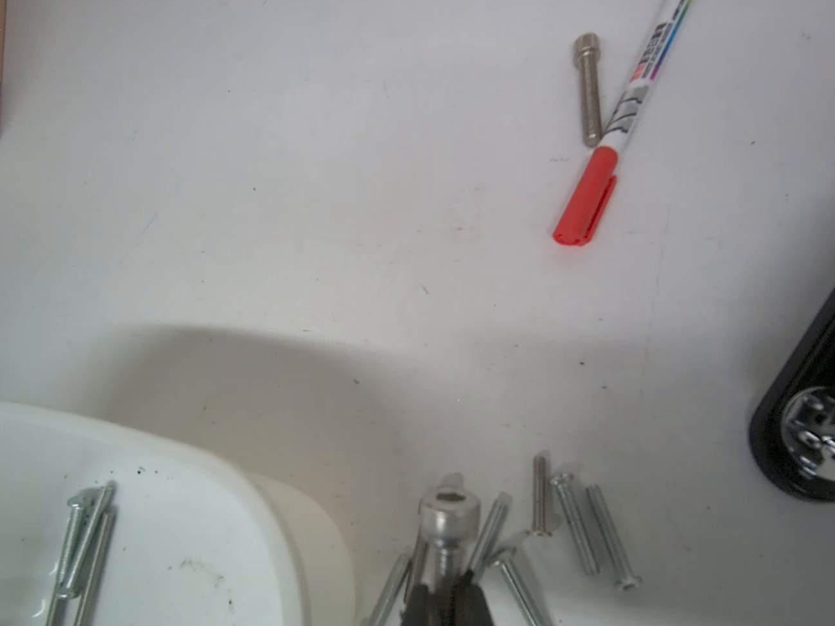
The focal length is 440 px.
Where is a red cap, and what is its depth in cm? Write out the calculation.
Pixel: (582, 216)
Endpoints: (568, 245), (614, 150)
Size in the image = sqrt((614 - 568)**2 + (245 - 150)**2) = 106 px
Real size ~ 4.3 cm
Distance from the camera = focal length * real size / size in the image = 440 * 4.3 / 106 = 17.8 cm
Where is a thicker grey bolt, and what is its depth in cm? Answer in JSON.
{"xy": [504, 558], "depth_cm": 15.8}
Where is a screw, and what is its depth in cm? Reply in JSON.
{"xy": [624, 579], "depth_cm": 14.8}
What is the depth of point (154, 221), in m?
0.231
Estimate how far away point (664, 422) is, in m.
0.161
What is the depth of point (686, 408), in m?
0.161
